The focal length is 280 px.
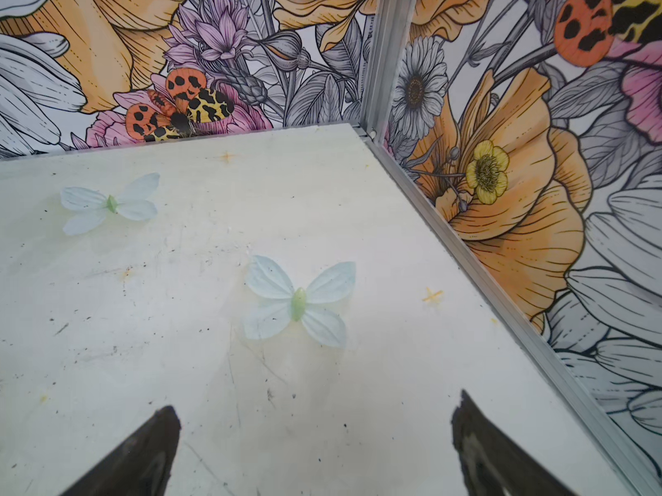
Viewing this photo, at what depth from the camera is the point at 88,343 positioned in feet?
0.663

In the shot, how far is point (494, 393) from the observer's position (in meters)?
0.210

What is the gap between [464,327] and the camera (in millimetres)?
244

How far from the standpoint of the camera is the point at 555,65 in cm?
25.1

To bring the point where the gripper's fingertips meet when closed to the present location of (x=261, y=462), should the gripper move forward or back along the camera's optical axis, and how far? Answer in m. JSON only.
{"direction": "forward", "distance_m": 0.076}

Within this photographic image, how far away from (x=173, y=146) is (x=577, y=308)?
19.53 inches

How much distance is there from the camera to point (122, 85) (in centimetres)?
35.8

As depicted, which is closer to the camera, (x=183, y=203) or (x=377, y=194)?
(x=183, y=203)

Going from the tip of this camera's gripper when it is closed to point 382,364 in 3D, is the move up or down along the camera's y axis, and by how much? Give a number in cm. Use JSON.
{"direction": "down", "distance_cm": 3.1}

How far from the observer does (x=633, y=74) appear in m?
0.209

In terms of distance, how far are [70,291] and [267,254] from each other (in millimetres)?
172

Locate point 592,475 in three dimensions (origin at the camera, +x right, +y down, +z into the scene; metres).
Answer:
(0.170, 0.139, 0.183)

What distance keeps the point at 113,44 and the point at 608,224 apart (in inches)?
21.16

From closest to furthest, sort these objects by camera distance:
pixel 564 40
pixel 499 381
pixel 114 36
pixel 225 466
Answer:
1. pixel 225 466
2. pixel 499 381
3. pixel 564 40
4. pixel 114 36

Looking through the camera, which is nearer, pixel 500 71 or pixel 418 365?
pixel 418 365

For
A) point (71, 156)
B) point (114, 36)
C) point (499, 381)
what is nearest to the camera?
point (499, 381)

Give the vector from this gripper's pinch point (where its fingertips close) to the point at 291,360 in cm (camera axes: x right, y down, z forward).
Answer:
(-2.5, 2.7, 11.9)

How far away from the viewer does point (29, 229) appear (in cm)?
26.7

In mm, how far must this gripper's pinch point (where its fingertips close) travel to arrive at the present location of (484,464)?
51

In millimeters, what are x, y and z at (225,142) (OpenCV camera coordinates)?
(-153, -141, 397)

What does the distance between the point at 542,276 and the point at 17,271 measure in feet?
1.641

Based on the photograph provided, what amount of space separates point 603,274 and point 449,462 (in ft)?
0.645

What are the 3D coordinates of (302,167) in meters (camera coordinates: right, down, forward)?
(-0.040, -0.100, 0.375)

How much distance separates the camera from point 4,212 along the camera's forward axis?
277 millimetres

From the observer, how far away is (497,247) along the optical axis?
1.098ft

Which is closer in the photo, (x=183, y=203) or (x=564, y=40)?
(x=564, y=40)

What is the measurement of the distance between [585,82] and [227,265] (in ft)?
1.082
